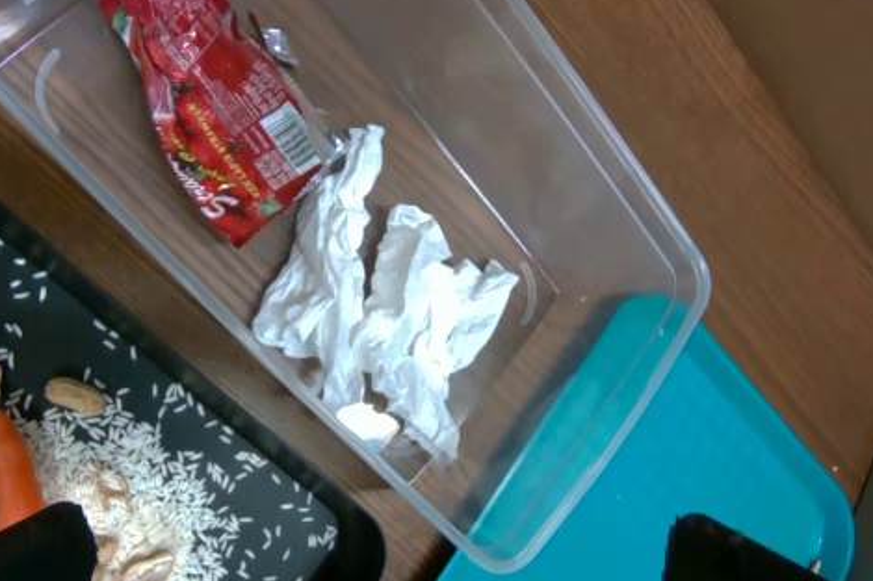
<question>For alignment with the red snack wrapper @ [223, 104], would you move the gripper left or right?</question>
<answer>left</answer>
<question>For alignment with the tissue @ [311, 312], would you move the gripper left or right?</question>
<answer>left</answer>
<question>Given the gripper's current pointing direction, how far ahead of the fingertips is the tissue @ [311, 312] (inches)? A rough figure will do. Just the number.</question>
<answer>8</answer>
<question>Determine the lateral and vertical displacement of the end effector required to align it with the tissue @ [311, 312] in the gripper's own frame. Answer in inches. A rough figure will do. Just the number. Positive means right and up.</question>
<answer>-1, -2</answer>
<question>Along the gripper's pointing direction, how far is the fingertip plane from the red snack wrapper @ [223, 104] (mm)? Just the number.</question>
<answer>226</answer>
